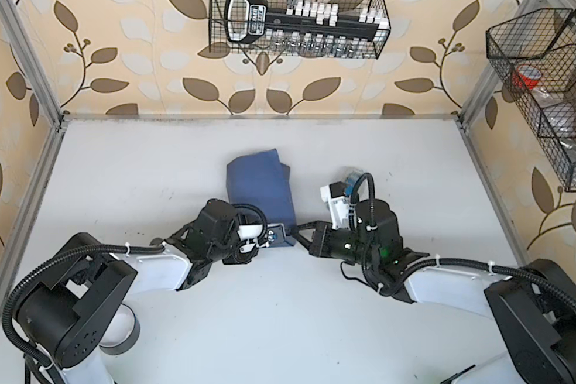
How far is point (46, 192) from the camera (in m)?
1.09
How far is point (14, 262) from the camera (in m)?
0.98
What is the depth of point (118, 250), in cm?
54.4
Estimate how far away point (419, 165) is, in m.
1.12
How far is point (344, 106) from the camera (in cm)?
123.6
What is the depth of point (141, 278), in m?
0.56
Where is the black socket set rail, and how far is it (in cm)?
(248, 14), 85.0 cm
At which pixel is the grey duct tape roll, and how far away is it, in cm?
(124, 334), 81.0 cm
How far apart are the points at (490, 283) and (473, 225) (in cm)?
54.9
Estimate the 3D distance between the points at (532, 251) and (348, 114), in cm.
56.3
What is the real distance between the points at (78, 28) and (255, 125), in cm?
52.2
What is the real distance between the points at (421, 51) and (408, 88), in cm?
12.4
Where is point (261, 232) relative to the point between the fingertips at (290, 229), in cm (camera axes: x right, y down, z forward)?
-6.5, -1.1, -9.5
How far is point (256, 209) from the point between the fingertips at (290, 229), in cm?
12.1
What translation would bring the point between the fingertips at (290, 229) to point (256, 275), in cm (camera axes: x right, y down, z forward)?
-6.8, 10.5, 4.0
